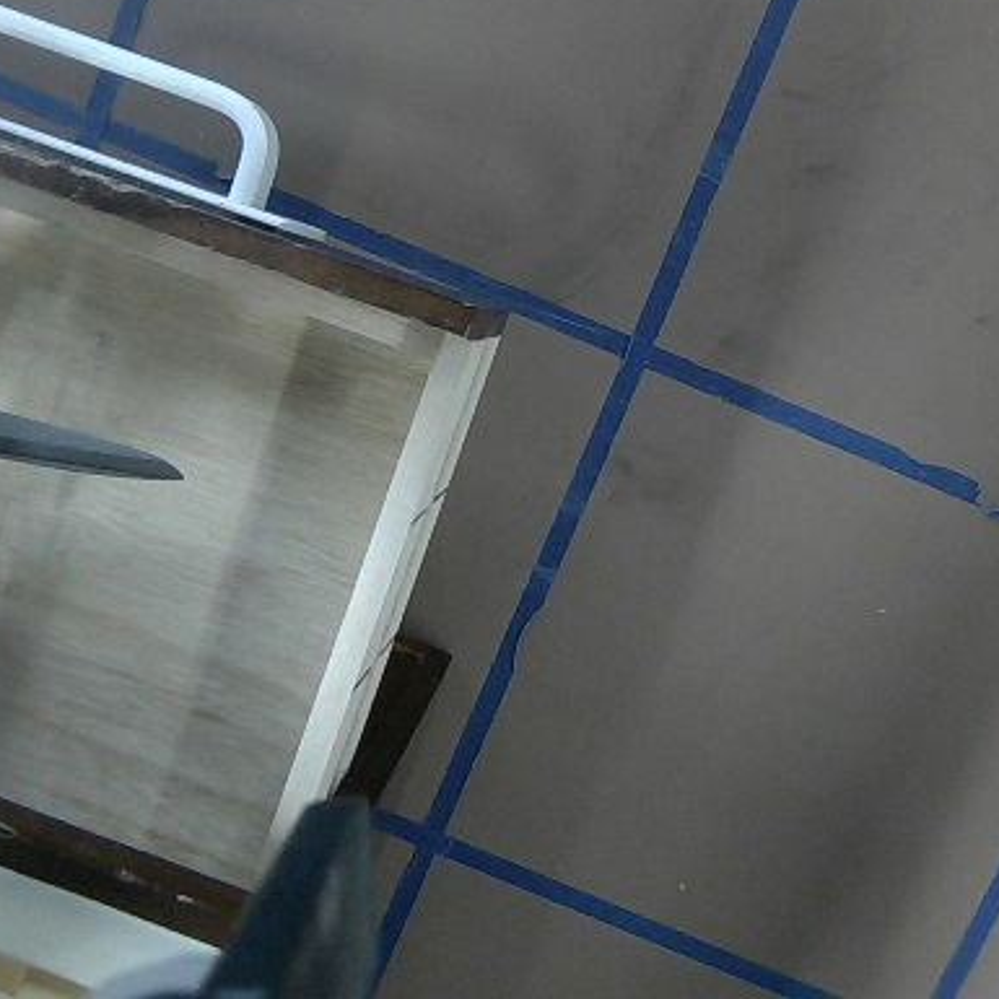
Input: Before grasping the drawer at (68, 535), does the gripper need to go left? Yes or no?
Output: yes
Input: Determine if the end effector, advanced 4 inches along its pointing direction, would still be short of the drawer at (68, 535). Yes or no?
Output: yes
